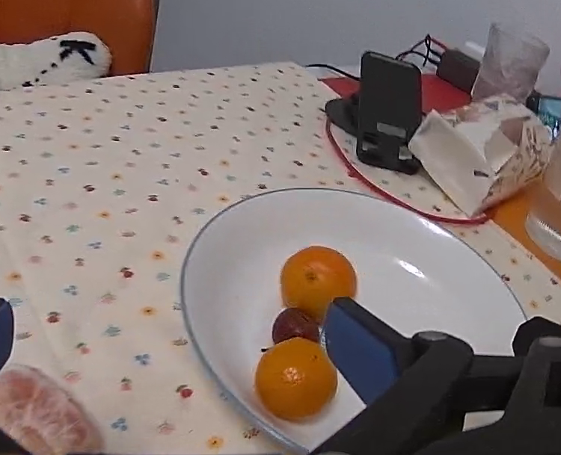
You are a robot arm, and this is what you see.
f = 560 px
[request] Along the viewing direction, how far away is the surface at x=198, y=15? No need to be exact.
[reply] 163 centimeters from the camera.
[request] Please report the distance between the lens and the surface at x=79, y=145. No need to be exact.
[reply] It's about 41 centimeters away.
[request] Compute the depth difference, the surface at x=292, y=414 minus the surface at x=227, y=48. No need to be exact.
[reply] That's about -131 centimeters.
